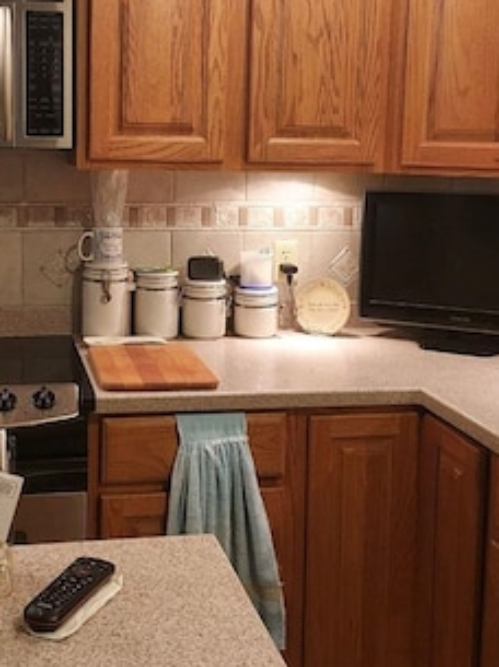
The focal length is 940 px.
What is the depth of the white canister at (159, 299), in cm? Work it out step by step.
Opposite edges: (157, 268), (157, 338)
Actual size parallel to the image plane ~ 19.8 cm
Apparent size = 338 - 268 = 70 px
Depth = focal length * actual size / apparent size = 940 * 19.8 / 70 = 265.9 cm
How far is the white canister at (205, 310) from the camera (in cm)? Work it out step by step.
Opposite edges: (205, 281), (205, 340)
Actual size parallel to the image plane ~ 16.7 cm
Apparent size = 340 - 281 = 59 px
Depth = focal length * actual size / apparent size = 940 * 16.7 / 59 = 266.1 cm
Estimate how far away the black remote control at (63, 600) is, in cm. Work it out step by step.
Opposite edges: (28, 631), (105, 559)
Actual size parallel to the image plane ~ 12.8 cm
Apparent size = sqrt((105 - 28)**2 + (631 - 559)**2) = 105 px
Depth = focal length * actual size / apparent size = 940 * 12.8 / 105 = 114.6 cm
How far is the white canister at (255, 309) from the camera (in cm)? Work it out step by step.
Opposite edges: (255, 286), (255, 339)
Actual size parallel to the image plane ~ 14.9 cm
Apparent size = 339 - 286 = 53 px
Depth = focal length * actual size / apparent size = 940 * 14.9 / 53 = 264.3 cm
